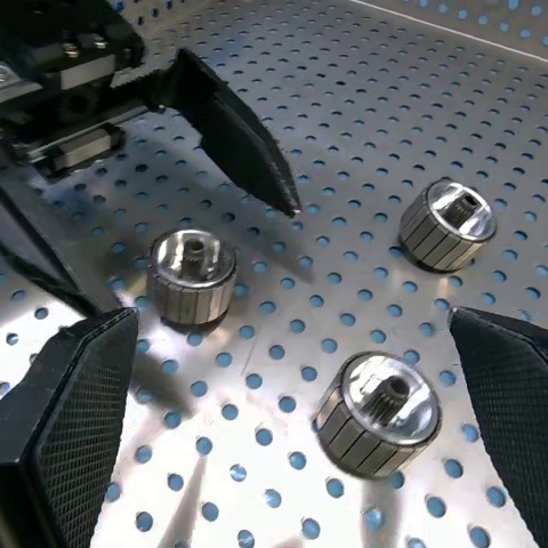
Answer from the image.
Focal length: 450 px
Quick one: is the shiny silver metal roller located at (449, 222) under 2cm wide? Nope.
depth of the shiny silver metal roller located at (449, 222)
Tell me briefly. The camera sees the shiny silver metal roller located at (449, 222) at a depth of 19.3cm.
